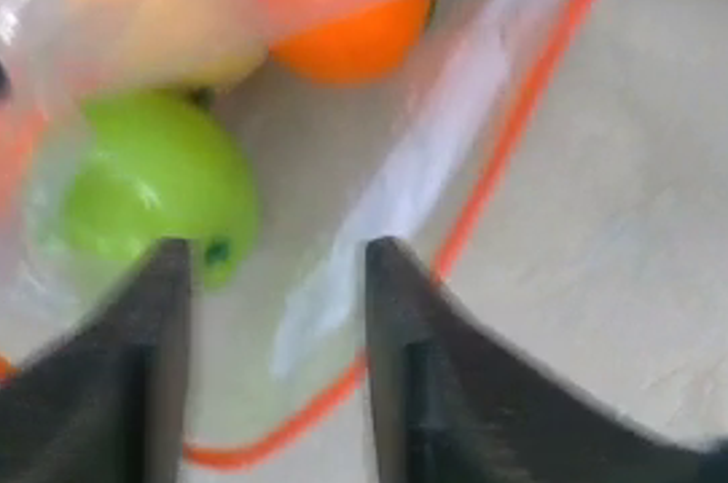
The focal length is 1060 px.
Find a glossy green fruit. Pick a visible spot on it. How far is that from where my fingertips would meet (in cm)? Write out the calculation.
Where the fingertips would meet: pixel (278, 257), depth ≈ 15.0 cm
Glossy green fruit: pixel (165, 173), depth ≈ 34.8 cm
Forward = object depth - fingertip depth = 34.8 - 15.0 = 19.8 cm
Right of the fingertips ≈ -3.9 cm
Down from the fingertips ≈ -0.7 cm
Distance = √(forward² + right² + down²) = √(19.8² + (-3.9)² + (-0.7)²) = 20.2 cm
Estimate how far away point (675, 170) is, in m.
0.365
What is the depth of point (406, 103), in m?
0.404
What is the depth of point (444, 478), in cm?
7.3
